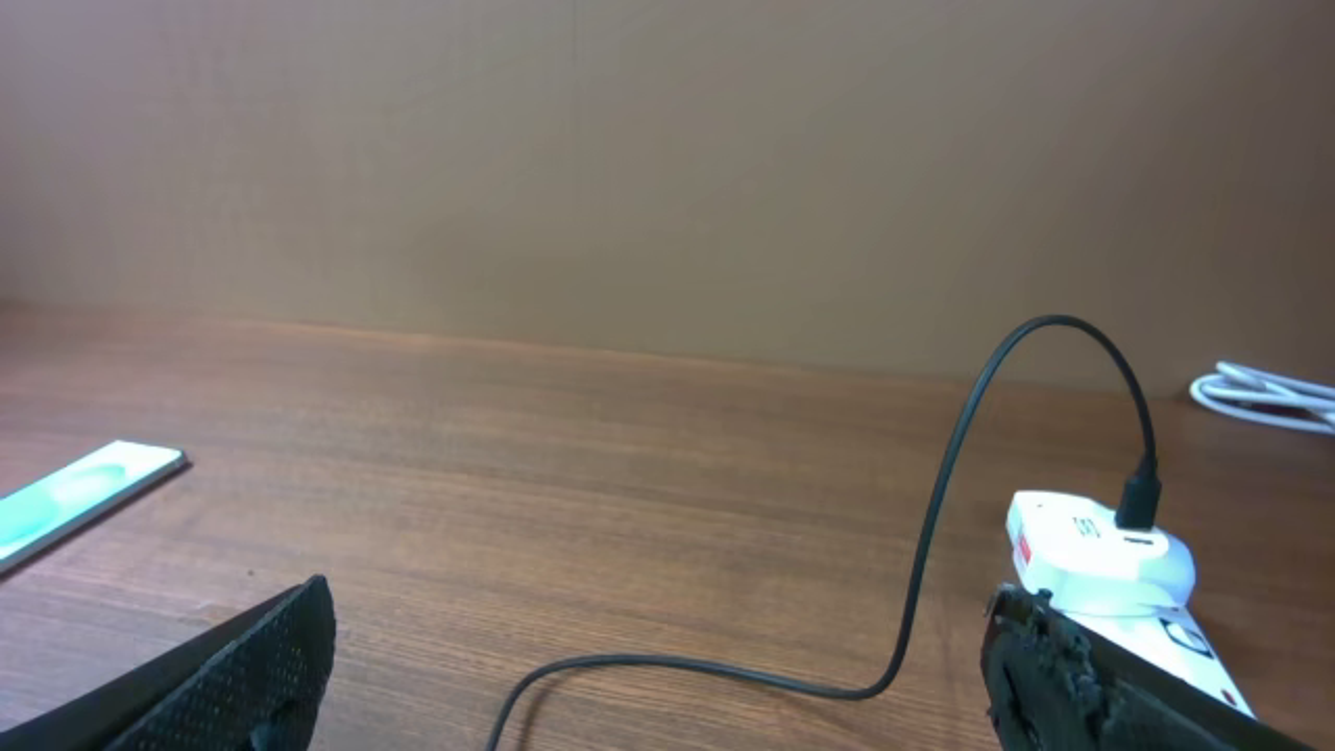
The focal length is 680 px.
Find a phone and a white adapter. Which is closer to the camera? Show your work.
Phone: pixel (86, 489), depth ≈ 43.2 cm
White adapter: pixel (1114, 572), depth ≈ 29.9 cm
Depths: 29.9 < 43.2
Closer: white adapter
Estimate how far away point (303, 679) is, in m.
0.087
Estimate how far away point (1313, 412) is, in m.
0.519
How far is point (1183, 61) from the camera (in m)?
0.467
